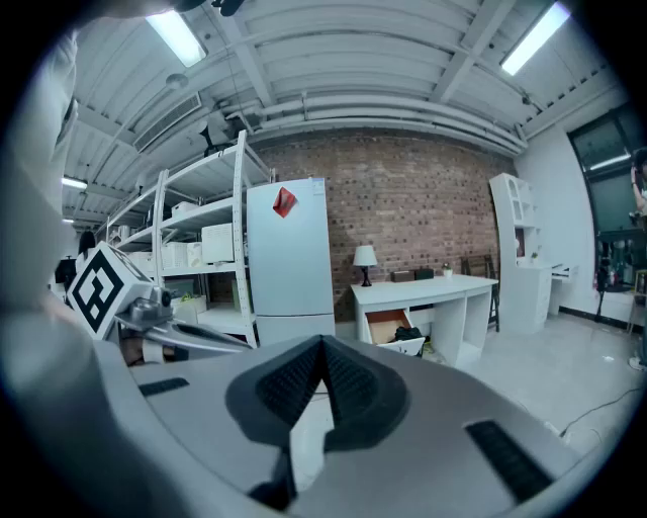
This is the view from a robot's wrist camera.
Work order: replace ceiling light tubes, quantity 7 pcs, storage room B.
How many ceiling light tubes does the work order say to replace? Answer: The work order says to replace 7 pcs.
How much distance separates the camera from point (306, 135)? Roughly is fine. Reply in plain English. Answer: It's roughly 1.5 m from the lens.
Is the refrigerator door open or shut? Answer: The refrigerator door is shut.
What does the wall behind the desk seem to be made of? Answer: It seems to be made of brick.
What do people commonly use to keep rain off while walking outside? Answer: An umbrella
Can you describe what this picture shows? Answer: A wide-angle view over a gripper shows a room with white shelving, a refrigerator, a white desk with a lamp, and a brick wall.
